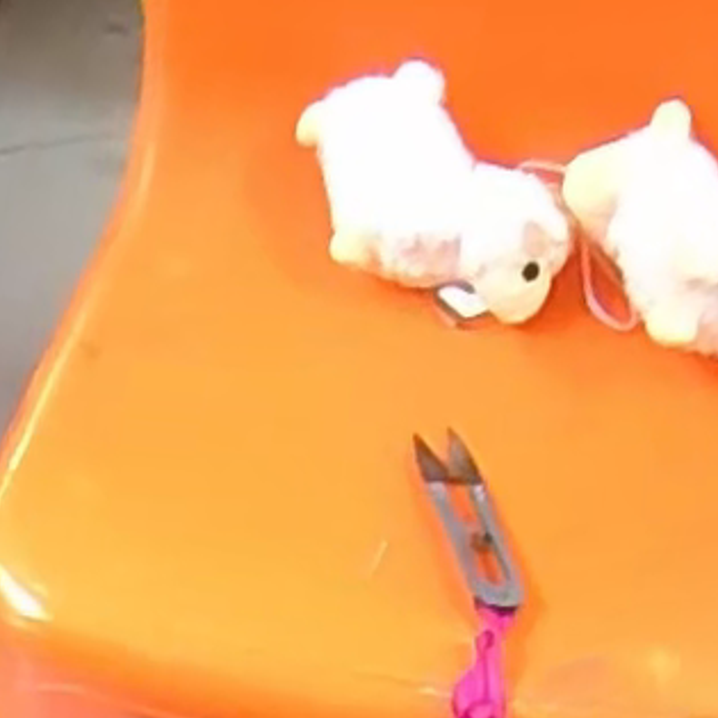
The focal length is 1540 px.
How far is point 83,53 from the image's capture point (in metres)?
1.235

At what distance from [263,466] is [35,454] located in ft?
0.283

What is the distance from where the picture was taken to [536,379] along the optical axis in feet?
2.062

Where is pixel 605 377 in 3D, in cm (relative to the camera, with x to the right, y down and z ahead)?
(10.0, 0.8, 62.9)

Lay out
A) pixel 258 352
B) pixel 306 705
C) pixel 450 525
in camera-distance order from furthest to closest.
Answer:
pixel 258 352
pixel 450 525
pixel 306 705

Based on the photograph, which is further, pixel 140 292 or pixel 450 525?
pixel 140 292

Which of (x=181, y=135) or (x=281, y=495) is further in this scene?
(x=181, y=135)

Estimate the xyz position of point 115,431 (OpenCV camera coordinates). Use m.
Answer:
(-0.093, 0.028, 0.586)

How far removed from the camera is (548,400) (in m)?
0.620

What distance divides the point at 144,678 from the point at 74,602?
3.8cm

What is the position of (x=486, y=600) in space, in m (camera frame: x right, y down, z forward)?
(0.044, 0.084, 0.533)

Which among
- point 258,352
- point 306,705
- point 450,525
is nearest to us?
point 306,705

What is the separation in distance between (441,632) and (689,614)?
8.6cm

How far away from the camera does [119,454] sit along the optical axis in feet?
1.895

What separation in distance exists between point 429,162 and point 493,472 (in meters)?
0.136

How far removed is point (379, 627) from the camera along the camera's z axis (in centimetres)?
53.1

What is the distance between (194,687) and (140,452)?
9.7cm

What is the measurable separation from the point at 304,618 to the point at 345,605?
0.60 inches

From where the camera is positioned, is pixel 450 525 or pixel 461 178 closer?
pixel 450 525

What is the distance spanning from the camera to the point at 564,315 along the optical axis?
0.656 m

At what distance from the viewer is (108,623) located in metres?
0.536

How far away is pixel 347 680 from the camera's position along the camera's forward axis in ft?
1.690

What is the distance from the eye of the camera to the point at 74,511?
56.3 cm
